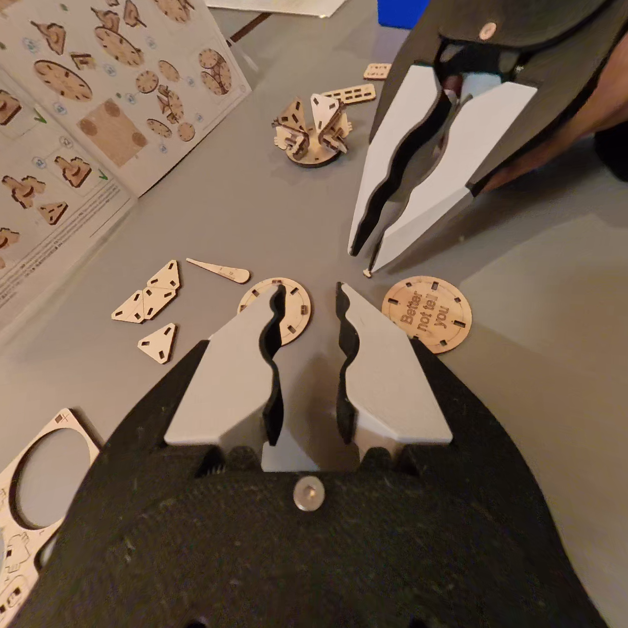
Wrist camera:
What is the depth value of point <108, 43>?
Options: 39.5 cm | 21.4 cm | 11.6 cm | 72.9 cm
21.4 cm
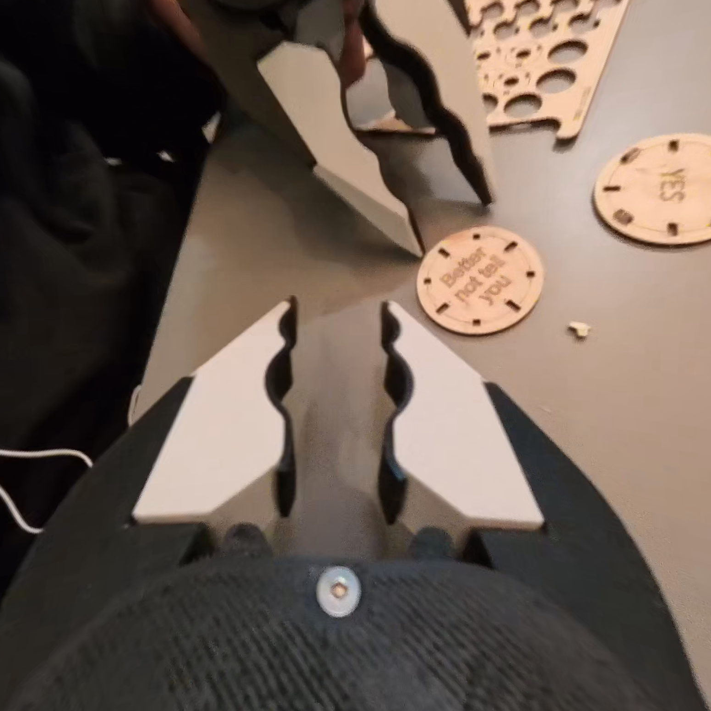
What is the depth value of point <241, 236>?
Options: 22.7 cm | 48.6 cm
22.7 cm
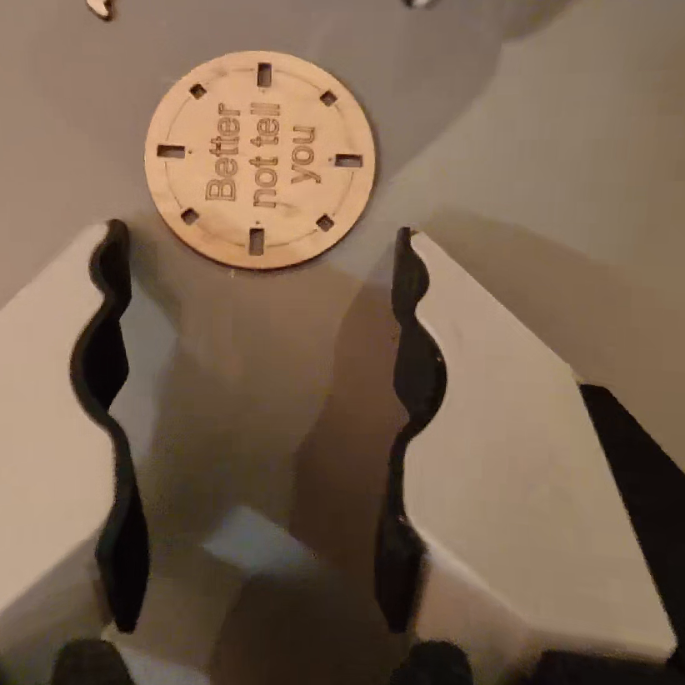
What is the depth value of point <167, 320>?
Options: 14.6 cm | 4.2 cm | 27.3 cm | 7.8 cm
14.6 cm
